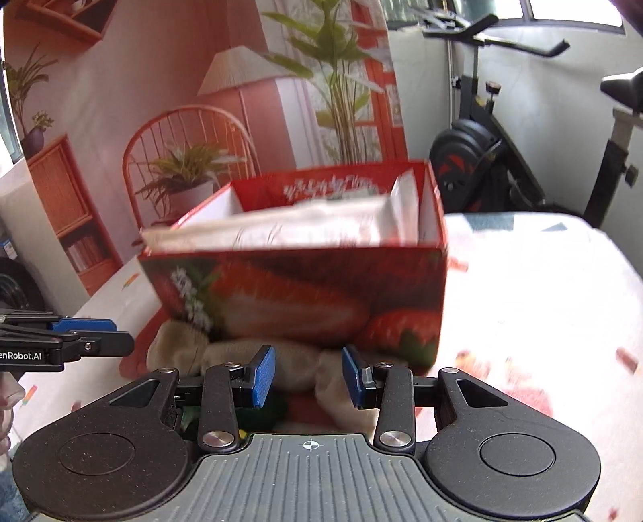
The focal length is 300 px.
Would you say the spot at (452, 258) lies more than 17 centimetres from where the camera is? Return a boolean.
true
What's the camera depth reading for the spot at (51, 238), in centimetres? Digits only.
98.9
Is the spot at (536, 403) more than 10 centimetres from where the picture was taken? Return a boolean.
true
